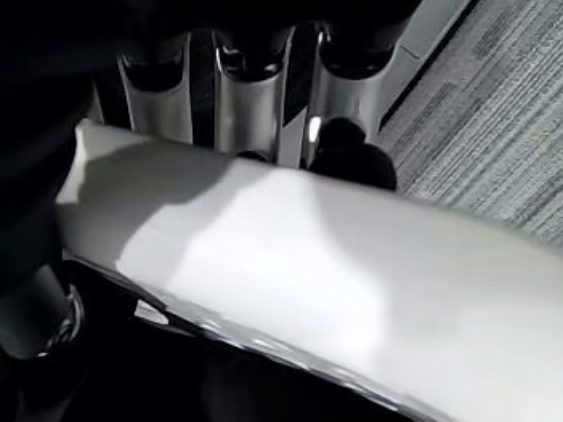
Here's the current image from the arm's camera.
**Depth check: which is nearer the camera, the spot at pixel (459, 190) or the spot at pixel (239, 278)?**
The spot at pixel (239, 278)

**How much farther away does the spot at pixel (267, 148) sit than the spot at pixel (270, 339), in inches?**
2.1 inches

**Along the viewing direction, how far away is the spot at pixel (220, 100), in inches?**
5.1 inches

**If I'm looking through this camera, how far away is the spot at pixel (93, 170), in inches?**
3.5 inches

**I'm checking: the spot at pixel (236, 332) further than 2 inches from the camera?**
Yes

